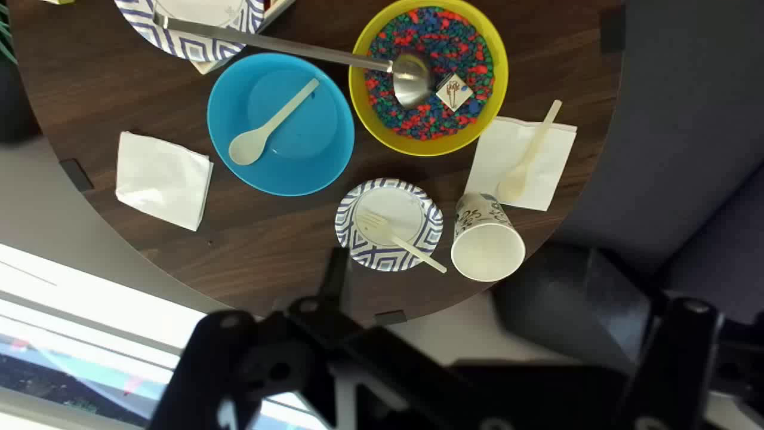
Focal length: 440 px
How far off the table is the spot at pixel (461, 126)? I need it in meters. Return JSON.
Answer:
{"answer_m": 0.047}
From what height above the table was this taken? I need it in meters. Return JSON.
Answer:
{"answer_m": 0.567}
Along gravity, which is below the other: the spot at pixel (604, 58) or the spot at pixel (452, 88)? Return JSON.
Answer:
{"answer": "spot at pixel (604, 58)"}
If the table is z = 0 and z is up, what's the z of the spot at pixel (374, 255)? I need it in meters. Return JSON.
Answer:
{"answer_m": 0.027}
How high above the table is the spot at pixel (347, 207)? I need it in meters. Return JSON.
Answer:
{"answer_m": 0.024}
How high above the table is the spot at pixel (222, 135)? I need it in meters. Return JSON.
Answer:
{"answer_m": 0.059}
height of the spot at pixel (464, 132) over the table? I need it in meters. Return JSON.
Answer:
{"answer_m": 0.053}
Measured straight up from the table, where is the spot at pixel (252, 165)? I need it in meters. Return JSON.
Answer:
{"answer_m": 0.049}
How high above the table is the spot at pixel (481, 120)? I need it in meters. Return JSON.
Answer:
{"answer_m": 0.056}
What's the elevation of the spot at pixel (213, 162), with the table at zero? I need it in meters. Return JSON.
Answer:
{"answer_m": 0.000}
